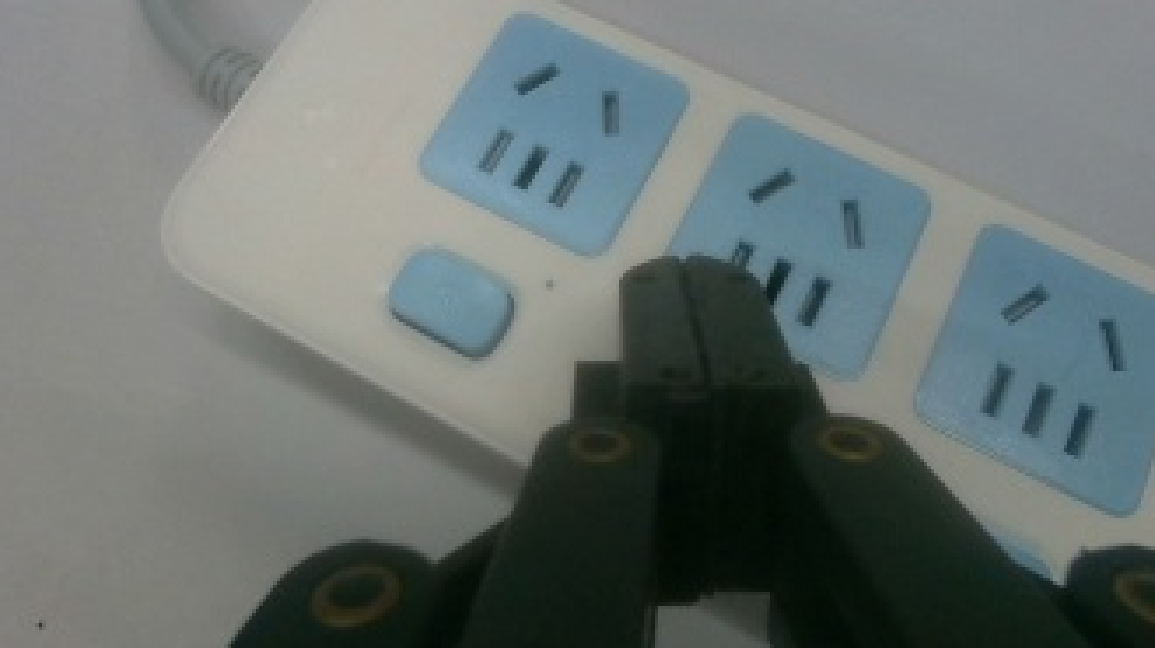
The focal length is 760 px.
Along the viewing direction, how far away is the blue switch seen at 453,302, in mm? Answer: That's 113 millimeters.
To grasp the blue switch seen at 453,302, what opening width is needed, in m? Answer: 0.012 meters
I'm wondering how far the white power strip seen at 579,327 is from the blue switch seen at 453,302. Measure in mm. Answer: My estimate is 19 millimeters.
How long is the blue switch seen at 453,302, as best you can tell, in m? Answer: Probably 0.018 meters.
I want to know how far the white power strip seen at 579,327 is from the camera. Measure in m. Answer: 0.113 meters or so.
